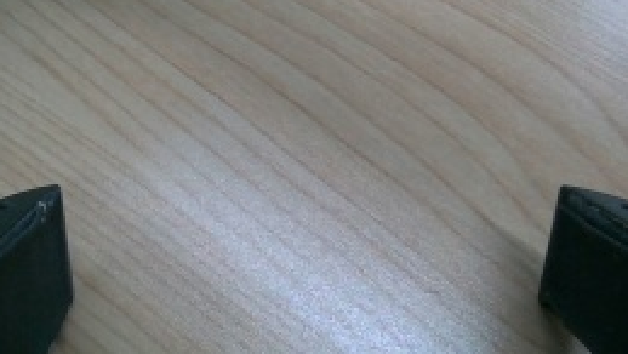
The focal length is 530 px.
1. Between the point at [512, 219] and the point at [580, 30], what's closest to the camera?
The point at [512, 219] is closest.
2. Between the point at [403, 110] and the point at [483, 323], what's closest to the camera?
The point at [483, 323] is closest.
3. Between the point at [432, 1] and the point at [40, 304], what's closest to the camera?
The point at [40, 304] is closest.
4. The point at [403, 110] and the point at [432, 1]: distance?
Close to 1.4 inches.
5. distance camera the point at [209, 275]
Looks like 3.9 inches.
